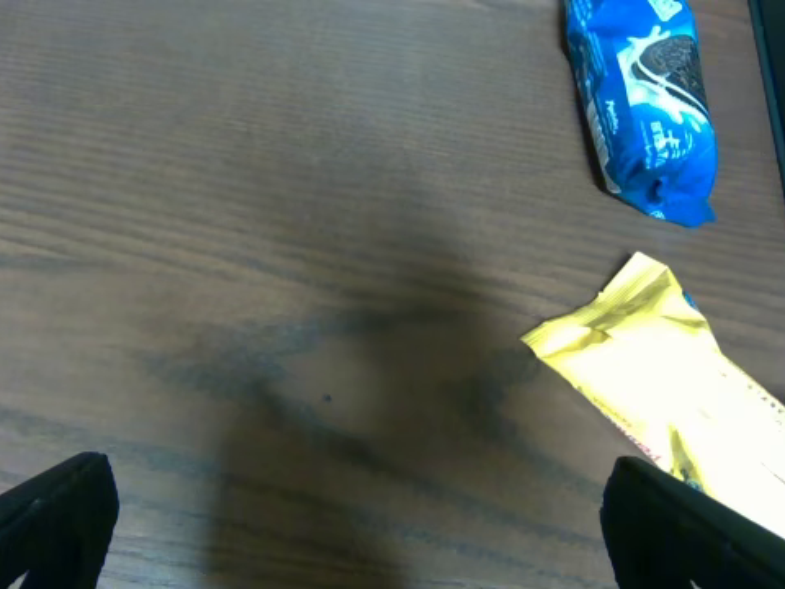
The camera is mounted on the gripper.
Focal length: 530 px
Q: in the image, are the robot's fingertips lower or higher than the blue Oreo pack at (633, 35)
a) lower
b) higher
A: a
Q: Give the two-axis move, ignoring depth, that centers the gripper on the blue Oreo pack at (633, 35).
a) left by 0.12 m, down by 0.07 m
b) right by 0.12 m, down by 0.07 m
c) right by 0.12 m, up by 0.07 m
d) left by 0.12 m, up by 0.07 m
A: c
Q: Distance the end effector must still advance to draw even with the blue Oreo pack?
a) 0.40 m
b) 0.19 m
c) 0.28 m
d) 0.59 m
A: b
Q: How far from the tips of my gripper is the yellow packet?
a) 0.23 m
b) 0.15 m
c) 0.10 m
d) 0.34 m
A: b
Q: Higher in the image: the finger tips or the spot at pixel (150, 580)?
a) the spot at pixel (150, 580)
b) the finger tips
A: b
